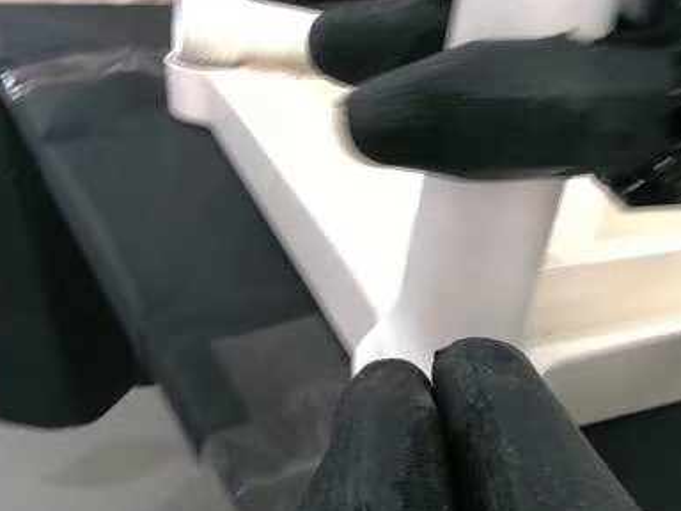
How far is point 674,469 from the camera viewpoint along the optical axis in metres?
0.244

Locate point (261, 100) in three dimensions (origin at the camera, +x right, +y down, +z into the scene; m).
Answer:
(-0.043, -0.088, 0.418)

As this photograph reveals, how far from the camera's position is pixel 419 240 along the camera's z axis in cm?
18.1

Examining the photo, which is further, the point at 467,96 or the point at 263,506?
the point at 263,506

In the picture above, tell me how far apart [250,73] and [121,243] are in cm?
16.4

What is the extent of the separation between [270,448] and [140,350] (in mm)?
89

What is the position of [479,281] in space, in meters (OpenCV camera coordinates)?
(0.035, 0.006, 0.175)

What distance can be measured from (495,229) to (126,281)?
0.672ft

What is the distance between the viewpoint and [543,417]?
71 millimetres

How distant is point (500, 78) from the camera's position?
0.430ft

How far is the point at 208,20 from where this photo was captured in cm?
44.5

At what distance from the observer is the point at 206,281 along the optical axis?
321 mm

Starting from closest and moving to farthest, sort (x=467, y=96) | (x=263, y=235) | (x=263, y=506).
1. (x=467, y=96)
2. (x=263, y=506)
3. (x=263, y=235)

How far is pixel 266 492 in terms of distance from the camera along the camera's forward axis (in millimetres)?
221

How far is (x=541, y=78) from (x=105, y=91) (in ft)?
1.345

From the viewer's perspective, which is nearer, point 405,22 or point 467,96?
point 467,96

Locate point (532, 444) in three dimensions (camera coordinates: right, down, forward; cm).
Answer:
(1.9, 1.8, 6.7)

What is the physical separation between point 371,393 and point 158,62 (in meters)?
0.497

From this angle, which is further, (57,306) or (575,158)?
(57,306)

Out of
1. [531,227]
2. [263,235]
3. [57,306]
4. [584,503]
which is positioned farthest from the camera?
[57,306]

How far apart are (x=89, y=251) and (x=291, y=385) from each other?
0.150 m

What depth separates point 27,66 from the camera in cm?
51.9

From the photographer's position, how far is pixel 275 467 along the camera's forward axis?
23.0 cm
